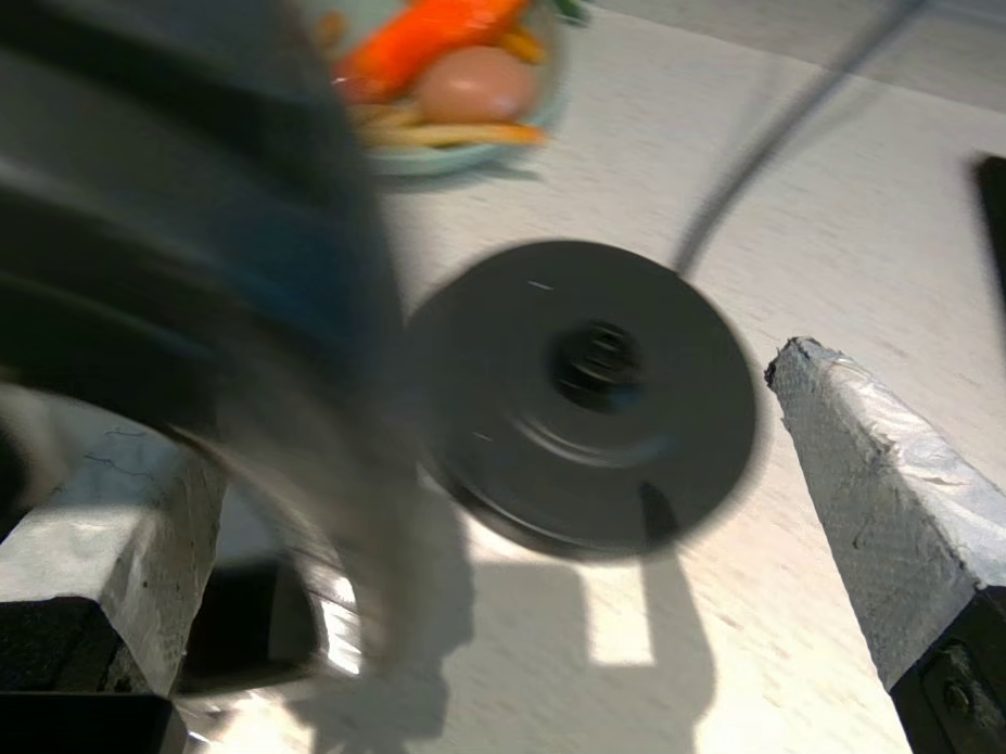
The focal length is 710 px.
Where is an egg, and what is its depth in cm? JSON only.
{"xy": [475, 88], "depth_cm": 32.8}
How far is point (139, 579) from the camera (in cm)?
8.3
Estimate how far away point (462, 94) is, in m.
0.327
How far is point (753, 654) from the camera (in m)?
0.240
